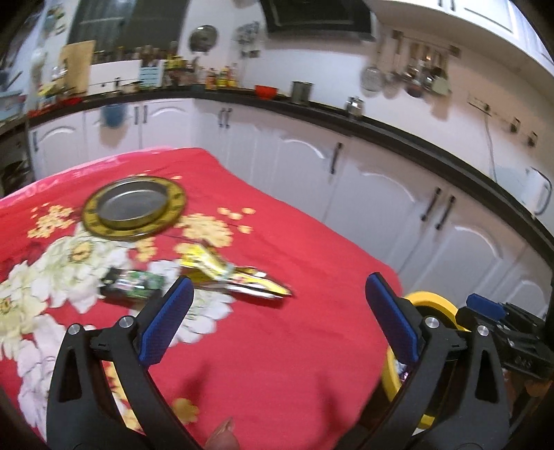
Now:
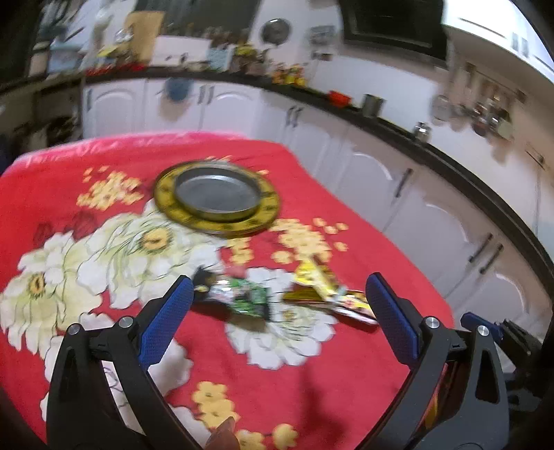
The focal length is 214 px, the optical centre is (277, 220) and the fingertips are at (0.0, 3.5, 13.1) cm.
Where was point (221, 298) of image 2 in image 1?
[122, 288]
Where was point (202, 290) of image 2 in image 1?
[108, 283]
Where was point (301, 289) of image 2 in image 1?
[190, 272]
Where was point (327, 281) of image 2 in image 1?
[216, 262]
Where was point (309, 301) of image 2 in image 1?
[201, 282]
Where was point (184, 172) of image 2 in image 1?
[106, 192]
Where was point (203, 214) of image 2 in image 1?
[117, 224]
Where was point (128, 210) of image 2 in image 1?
[64, 233]
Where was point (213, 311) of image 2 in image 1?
[117, 299]
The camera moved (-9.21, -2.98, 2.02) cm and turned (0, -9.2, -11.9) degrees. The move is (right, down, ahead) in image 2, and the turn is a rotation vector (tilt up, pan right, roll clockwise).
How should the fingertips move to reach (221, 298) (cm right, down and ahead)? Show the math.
Same point in image 1: (122, 288)
Lens distortion: too large to triangulate
Estimated depth: about 17.2 cm
Right of the camera: about -4.9 cm
Down from the camera: about 6.8 cm
Offset = (right, down, depth) - fingertips = (-4.9, 6.8, 17.2) - (0.0, 3.5, 13.1) = (-4.9, 3.3, 4.1) cm
Between the fingers? no
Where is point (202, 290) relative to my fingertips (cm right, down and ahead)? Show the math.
Same point in image 1: (108, 283)
Lens distortion: too large to triangulate
Estimated depth: about 17.2 cm
Right of the camera: about -6.5 cm
Down from the camera: about 6.1 cm
Offset = (right, down, depth) - fingertips = (-6.5, 6.1, 17.2) - (0.0, 3.5, 13.1) = (-6.5, 2.6, 4.1) cm
Between the fingers? no
